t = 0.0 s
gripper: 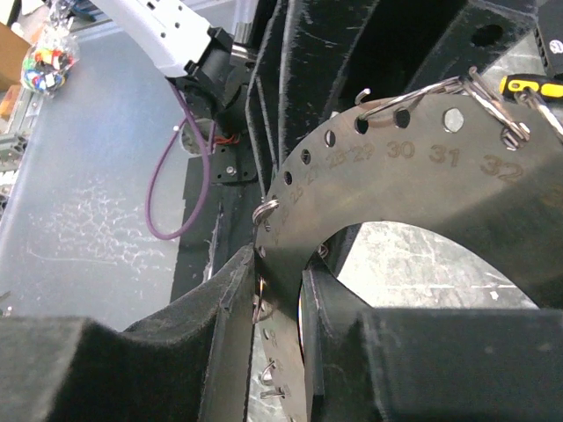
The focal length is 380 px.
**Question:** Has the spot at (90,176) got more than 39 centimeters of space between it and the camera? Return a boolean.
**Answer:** True

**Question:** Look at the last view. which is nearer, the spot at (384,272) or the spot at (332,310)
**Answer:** spot at (332,310)

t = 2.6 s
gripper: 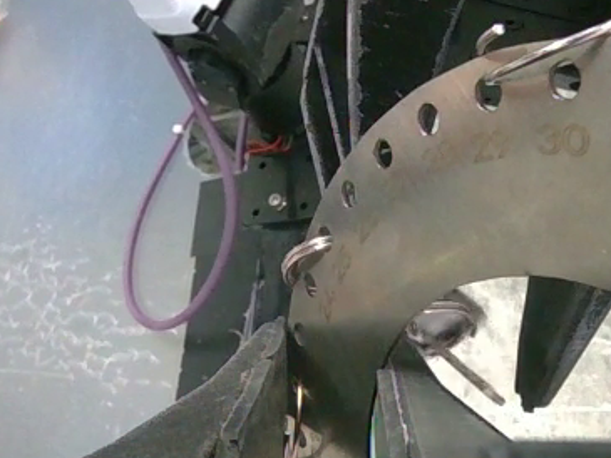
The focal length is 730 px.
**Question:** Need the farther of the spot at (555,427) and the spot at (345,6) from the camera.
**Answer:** spot at (555,427)

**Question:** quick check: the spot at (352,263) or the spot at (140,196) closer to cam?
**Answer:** spot at (352,263)

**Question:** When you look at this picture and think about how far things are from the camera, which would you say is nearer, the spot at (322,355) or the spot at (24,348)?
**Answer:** spot at (322,355)

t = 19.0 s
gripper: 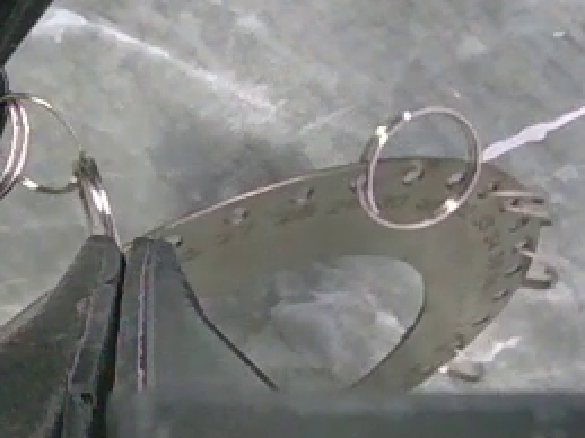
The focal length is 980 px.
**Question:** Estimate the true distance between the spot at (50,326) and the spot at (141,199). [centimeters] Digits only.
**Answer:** 20.4

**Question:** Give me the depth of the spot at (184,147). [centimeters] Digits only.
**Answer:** 31.6

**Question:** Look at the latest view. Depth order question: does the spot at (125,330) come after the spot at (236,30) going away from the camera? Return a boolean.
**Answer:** False

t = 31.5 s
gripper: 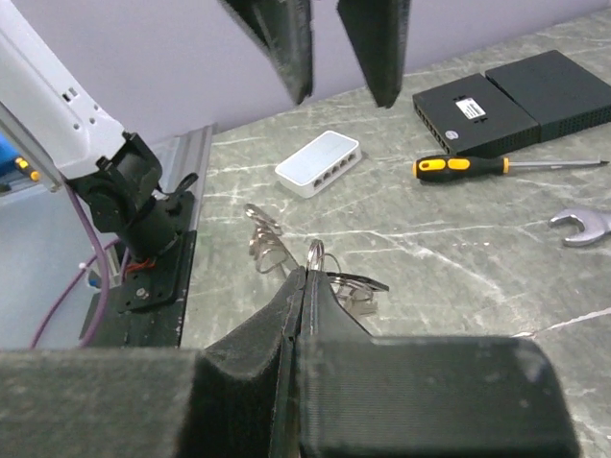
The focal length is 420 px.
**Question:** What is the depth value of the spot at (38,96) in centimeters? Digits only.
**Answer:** 38.2

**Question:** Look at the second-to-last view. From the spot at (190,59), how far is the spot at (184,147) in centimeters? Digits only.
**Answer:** 3.5

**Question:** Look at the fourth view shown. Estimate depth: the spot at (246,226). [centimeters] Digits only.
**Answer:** 53.3

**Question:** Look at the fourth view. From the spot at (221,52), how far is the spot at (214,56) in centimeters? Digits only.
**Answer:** 1.3

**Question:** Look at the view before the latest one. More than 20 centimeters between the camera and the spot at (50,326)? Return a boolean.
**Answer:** False

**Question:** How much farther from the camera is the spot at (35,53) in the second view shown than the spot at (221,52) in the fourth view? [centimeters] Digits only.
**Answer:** 11.3

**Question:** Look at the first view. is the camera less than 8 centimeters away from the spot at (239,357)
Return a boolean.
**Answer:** False

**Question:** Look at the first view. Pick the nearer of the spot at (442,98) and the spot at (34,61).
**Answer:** spot at (442,98)

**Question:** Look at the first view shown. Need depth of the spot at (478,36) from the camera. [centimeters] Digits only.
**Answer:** 9.8

